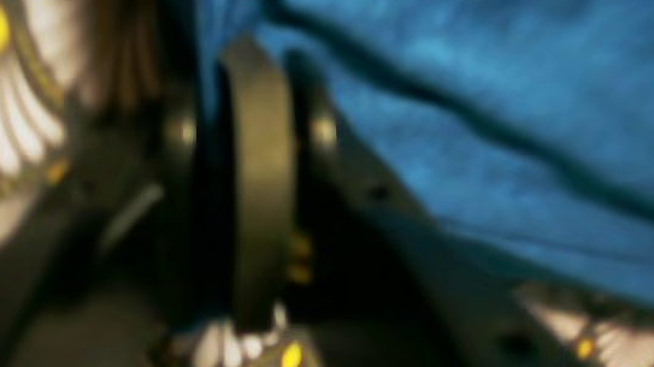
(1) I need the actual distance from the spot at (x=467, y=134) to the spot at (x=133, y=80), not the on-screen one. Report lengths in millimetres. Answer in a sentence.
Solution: Going straight from the spot at (x=467, y=134) to the spot at (x=133, y=80) covers 77 millimetres.
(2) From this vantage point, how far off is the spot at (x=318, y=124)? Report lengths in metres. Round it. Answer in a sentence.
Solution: The z-distance from the camera to the spot at (x=318, y=124) is 0.10 metres.
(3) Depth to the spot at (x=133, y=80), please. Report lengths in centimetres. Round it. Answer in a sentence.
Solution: The camera sees the spot at (x=133, y=80) at a depth of 12 centimetres.
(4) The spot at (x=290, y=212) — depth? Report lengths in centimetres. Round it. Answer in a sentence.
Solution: Measured from the camera, the spot at (x=290, y=212) is 10 centimetres away.
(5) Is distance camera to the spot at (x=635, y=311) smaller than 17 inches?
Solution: Yes.
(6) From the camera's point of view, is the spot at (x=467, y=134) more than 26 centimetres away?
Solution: No.
